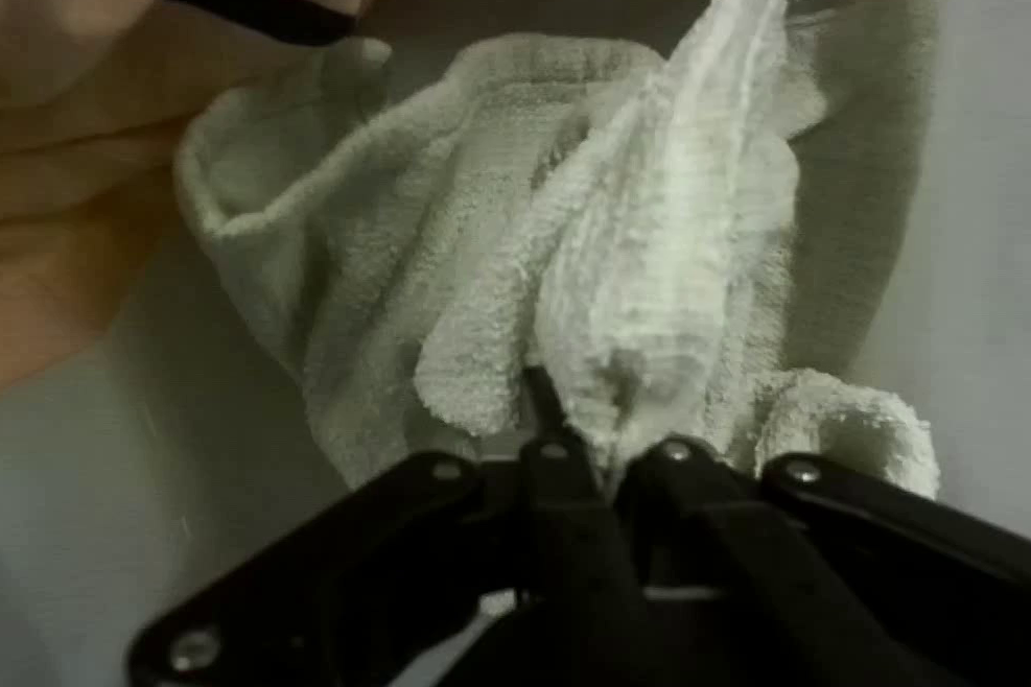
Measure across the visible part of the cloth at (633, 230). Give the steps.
Real size ≈ 17.6 cm
Endpoints: (252, 328), (916, 158)
Apparent size = sqrt((916 - 252)^2 + (328 - 158)^2) = 685 px
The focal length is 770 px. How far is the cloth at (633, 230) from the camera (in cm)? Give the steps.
Distance = focal length * real size / apparent size = 770 * 17.6 / 685 = 19.8 cm
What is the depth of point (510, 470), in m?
0.13
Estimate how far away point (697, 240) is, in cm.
14.0
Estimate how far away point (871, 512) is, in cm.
11.0
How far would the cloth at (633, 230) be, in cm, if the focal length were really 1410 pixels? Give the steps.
Distance = focal length * real size / apparent size = 1410 * 17.6 / 685 = 36.2 cm
